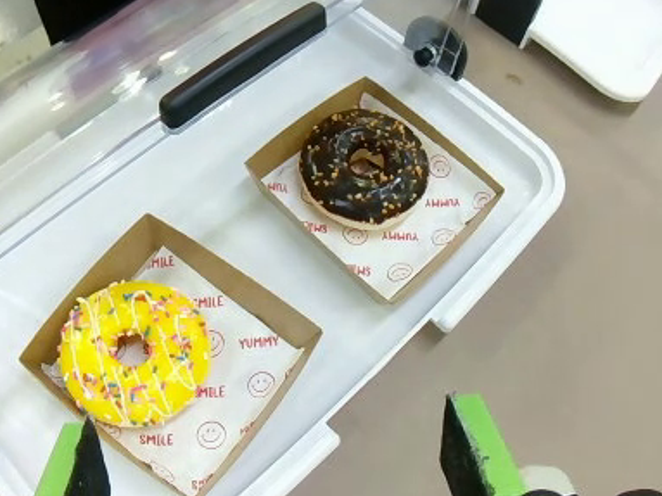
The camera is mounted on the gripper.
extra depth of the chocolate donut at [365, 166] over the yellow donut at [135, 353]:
7cm
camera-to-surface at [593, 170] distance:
51cm
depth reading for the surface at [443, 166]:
47cm
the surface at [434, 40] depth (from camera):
47cm
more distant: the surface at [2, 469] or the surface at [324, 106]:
the surface at [324, 106]
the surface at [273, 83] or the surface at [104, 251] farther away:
the surface at [273, 83]
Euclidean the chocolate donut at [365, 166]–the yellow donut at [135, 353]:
20cm
